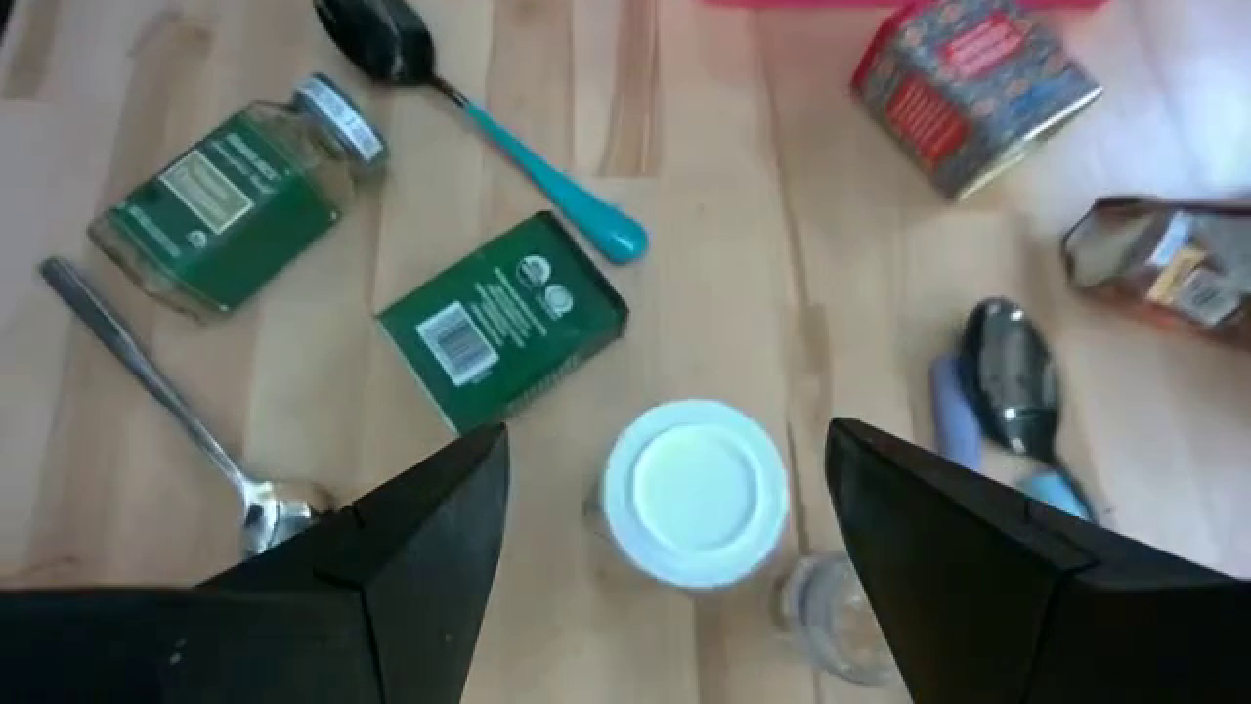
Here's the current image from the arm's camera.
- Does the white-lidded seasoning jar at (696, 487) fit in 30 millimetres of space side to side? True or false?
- False.
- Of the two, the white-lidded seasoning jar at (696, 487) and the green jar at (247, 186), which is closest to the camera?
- The white-lidded seasoning jar.
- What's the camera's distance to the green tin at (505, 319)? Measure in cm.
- 24.3 centimetres.
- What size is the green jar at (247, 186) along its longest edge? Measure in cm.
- 10.3 centimetres.
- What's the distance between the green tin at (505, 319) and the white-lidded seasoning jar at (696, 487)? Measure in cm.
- 11.8 centimetres.
